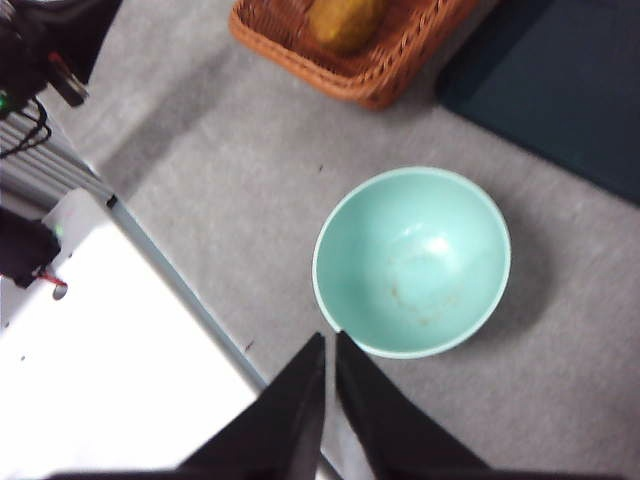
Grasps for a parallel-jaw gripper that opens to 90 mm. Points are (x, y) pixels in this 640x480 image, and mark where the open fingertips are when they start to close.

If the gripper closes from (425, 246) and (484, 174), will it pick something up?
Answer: Yes

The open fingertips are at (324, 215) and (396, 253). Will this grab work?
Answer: Yes

